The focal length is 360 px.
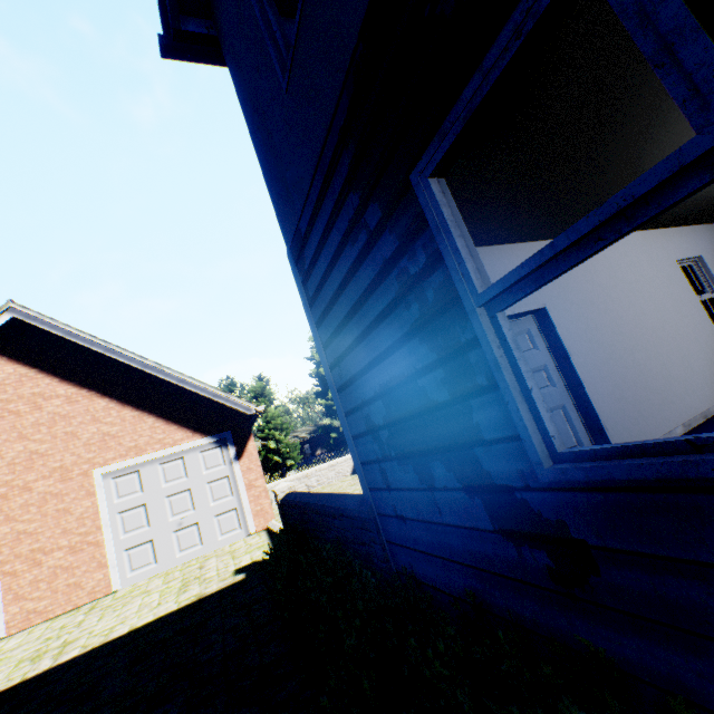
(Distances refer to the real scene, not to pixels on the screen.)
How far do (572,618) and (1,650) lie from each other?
36.1 feet

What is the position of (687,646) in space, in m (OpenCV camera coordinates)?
(1.08, 0.94, 1.16)

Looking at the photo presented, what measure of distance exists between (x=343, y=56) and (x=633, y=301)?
5.70 metres

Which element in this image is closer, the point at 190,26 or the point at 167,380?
the point at 190,26

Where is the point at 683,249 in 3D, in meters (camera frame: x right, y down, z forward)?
(6.24, -2.06, 6.83)

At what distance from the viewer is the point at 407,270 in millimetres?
2062

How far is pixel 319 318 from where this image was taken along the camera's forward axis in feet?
11.3

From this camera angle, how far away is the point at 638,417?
4.77 meters

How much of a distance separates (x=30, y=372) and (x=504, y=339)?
12330 millimetres

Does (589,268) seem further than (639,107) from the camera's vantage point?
Yes

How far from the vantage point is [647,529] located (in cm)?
120

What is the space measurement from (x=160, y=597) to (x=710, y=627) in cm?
929

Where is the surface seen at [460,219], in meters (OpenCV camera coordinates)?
(0.54, -0.72, 1.88)

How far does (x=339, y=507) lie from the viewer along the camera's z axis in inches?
153

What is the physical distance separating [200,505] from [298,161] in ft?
32.3

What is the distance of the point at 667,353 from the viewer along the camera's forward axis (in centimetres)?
551

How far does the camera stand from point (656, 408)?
16.3 feet

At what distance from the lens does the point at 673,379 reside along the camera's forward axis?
5.34m

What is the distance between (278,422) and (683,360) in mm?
31967

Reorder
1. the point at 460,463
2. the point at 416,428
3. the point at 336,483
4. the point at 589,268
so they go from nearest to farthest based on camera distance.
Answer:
the point at 460,463 → the point at 416,428 → the point at 589,268 → the point at 336,483

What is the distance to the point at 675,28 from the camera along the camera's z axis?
2.89 ft

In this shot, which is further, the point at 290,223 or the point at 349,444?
the point at 290,223

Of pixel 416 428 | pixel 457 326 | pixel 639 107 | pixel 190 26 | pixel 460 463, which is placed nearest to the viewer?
pixel 457 326
